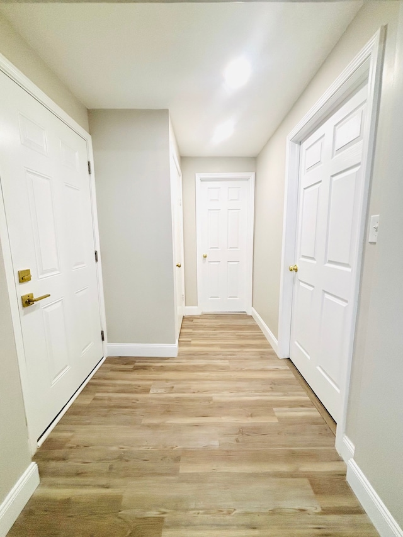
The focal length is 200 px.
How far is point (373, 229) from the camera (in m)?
0.911
